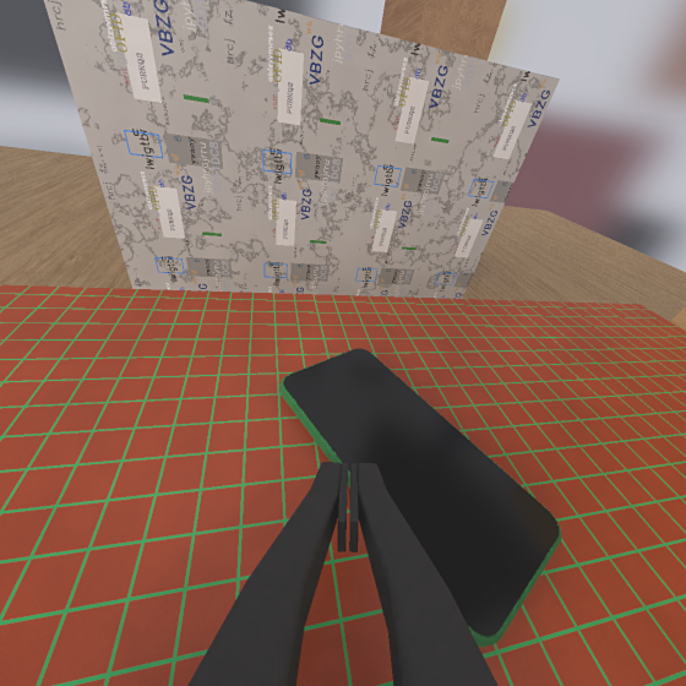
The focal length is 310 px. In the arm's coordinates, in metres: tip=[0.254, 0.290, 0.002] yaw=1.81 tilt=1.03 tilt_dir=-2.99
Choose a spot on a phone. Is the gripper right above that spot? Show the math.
Phone: at (431, 484)
Going straight down, the gripper lands at: (337, 511)
Gap right in the image ≈ 0.045 m
Gap up in the image ≈ 0.014 m
Image right, in the arm's axes = (cos(yaw), sin(yaw)) = (cos(1.81), sin(1.81)) = (-0.237, 0.972)
Image up, in the arm's axes = (-sin(yaw), cos(yaw)) = (-0.972, -0.237)
Move = gap right · image right + gap up · image up = 0.045 · (-0.237, 0.972) + 0.014 · (-0.972, -0.237) = (-0.024, 0.040) m
Goal = tip + move = (0.254, 0.290) + (-0.024, 0.040) = (0.230, 0.330) m
Length of the move = √((-0.024)² + 0.040²) = 0.047 m
Lined up (within 0.02 m)? 0.047 ≥ 0.02, so no
